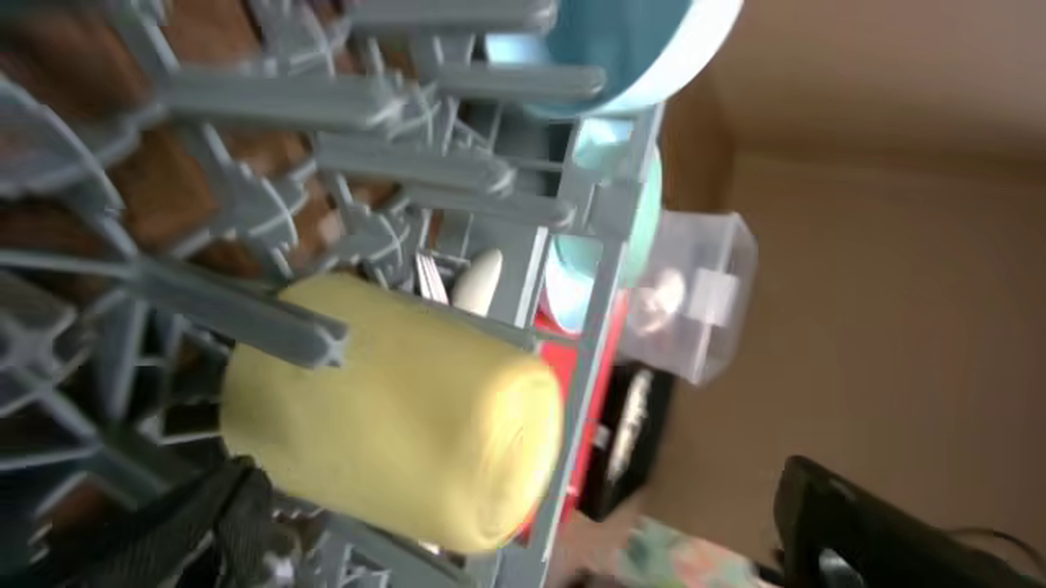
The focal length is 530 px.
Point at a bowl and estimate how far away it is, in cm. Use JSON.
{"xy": [651, 40], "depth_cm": 19.5}
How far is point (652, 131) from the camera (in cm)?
25.3
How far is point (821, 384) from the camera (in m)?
0.947
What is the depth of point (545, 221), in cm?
21.5
